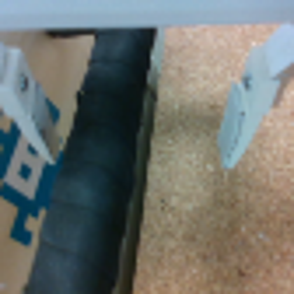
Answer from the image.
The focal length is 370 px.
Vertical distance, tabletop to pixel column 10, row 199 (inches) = 5
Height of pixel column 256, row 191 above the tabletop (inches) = 0
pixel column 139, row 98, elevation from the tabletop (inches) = 6
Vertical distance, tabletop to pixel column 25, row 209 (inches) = 4
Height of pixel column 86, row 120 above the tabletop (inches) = 6
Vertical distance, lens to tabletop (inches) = 10
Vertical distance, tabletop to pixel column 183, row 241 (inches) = 0
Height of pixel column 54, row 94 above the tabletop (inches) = 4
